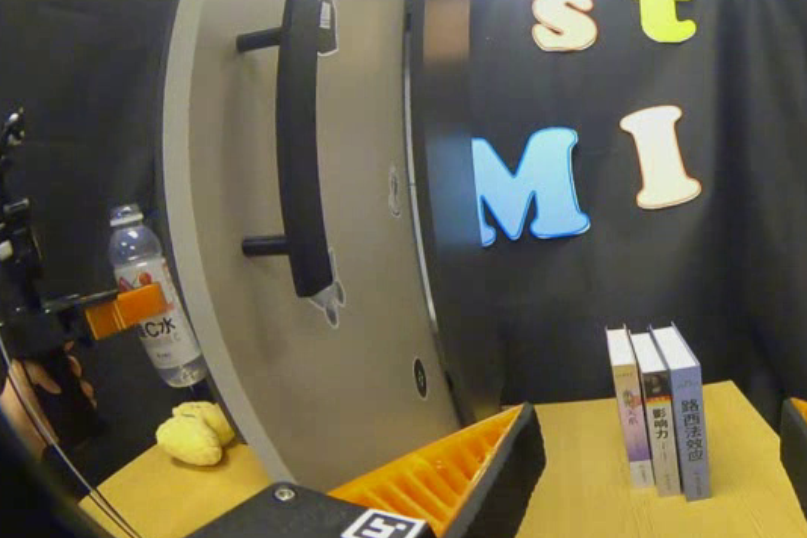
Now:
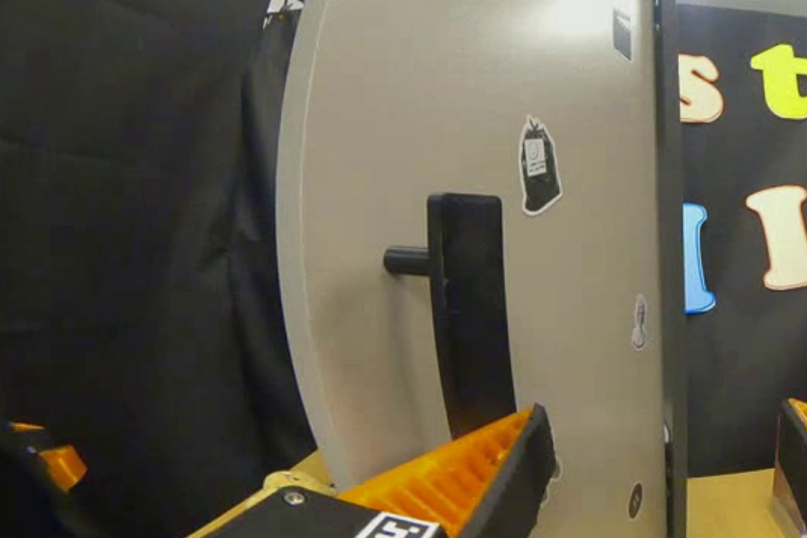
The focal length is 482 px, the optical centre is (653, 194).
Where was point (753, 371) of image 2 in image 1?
[626, 292]
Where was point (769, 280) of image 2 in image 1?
[642, 199]
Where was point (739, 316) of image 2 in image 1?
[613, 238]
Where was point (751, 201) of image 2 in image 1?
[625, 123]
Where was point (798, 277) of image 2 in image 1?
[671, 195]
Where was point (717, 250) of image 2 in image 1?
[589, 172]
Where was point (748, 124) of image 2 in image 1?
[624, 50]
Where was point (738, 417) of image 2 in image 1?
hidden
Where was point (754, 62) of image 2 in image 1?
out of view
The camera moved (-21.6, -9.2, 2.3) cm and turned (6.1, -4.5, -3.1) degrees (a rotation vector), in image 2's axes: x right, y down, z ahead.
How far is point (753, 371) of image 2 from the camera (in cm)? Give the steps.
In image 1: (626, 292)
Lens distortion: too large to triangulate
Depth ~ 104.3 cm
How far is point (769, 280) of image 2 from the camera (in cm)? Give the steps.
In image 1: (642, 199)
Lens distortion: too large to triangulate
Depth ~ 111.6 cm
